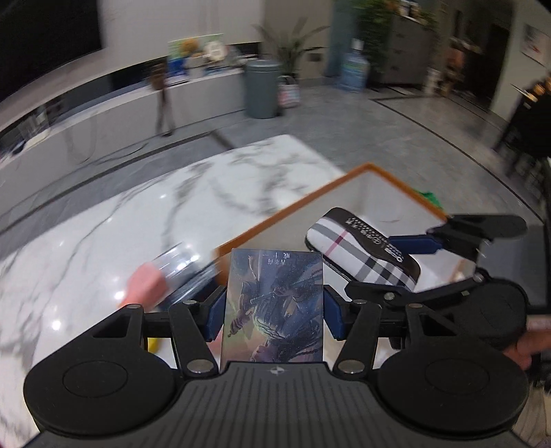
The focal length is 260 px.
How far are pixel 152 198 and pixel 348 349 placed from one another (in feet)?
1.720

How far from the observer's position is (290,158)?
60.8cm

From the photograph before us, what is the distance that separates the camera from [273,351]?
115 mm

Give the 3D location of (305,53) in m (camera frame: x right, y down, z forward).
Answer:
(0.271, -1.634, 1.970)

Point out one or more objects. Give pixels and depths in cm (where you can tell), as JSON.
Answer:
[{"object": "white marble bench", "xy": [138, 224], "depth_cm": 44.8}, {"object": "slim box", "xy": [274, 307], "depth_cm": 12.7}, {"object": "clear plastic tube", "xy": [179, 269]}]

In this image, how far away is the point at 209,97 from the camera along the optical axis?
1557 millimetres

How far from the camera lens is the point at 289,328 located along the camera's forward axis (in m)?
0.121

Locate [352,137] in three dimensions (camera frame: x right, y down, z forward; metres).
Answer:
(0.498, -0.605, 1.554)

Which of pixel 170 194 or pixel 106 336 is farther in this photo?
pixel 170 194

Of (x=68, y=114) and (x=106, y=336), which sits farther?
(x=68, y=114)

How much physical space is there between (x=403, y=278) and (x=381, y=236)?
0.137ft

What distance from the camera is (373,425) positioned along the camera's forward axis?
40 mm

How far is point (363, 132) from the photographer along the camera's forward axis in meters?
1.616

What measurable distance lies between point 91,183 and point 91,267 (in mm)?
1160

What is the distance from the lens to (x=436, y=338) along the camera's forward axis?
0.064 m

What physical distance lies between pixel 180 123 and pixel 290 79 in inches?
34.86

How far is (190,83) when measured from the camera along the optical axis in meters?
1.413

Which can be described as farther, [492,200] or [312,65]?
[312,65]
